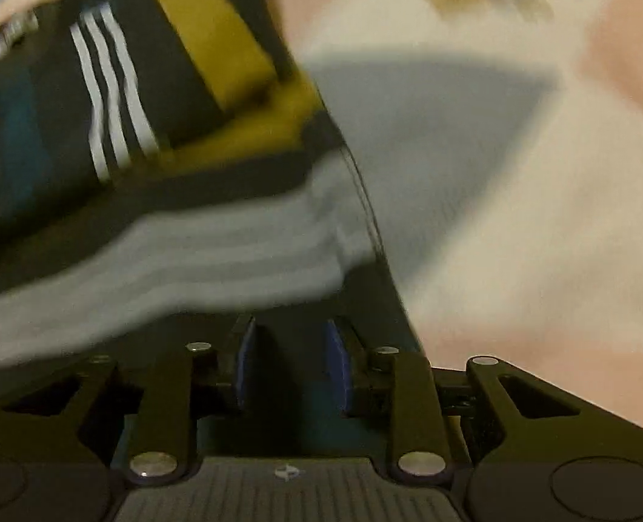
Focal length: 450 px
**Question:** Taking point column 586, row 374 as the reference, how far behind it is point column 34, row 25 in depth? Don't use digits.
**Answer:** Fourteen centimetres

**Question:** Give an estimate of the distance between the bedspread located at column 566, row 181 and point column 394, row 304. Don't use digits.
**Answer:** Nine centimetres

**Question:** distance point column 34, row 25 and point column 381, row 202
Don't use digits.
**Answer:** Thirty-three centimetres

